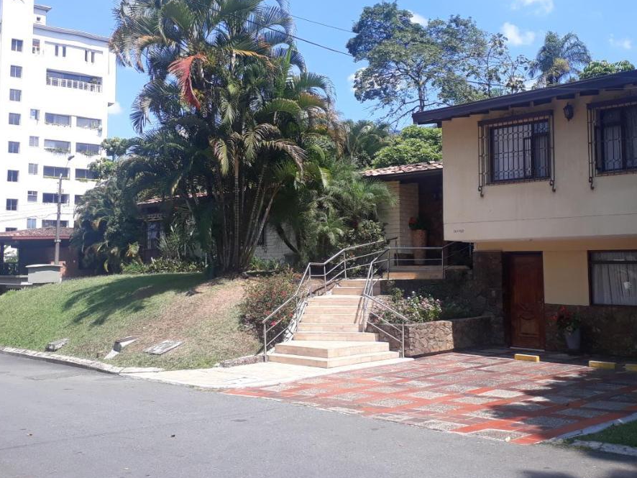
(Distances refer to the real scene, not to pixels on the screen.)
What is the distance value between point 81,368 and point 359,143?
44.3 ft

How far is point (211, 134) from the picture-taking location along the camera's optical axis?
64.2 ft

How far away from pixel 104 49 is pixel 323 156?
2200 inches

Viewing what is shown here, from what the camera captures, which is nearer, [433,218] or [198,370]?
[198,370]

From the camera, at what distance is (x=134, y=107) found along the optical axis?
19.9 m

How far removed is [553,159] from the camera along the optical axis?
1507 centimetres

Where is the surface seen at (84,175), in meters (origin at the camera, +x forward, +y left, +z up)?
(67.27, 21.50, 5.92)

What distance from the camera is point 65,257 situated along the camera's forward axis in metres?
43.6

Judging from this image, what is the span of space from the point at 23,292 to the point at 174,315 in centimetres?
1213

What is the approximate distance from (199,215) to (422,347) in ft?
24.3

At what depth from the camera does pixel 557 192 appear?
49.1 feet

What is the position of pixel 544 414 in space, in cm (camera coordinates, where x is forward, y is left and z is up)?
(1023, -321, -249)

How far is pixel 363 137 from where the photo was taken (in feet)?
88.6

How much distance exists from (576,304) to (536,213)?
261 cm

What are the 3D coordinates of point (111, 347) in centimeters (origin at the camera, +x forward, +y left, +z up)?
(1819, 509, -267)

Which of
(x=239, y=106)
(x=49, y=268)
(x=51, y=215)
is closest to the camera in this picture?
(x=239, y=106)

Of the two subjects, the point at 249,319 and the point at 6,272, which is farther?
the point at 6,272

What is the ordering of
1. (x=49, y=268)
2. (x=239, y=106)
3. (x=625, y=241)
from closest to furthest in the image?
(x=625, y=241), (x=239, y=106), (x=49, y=268)

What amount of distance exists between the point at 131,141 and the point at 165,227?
3.04 meters

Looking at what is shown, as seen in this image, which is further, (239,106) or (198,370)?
(239,106)

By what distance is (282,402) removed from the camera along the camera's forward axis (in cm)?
1174

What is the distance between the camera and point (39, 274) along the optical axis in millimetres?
33490

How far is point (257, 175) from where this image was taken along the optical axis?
20133mm
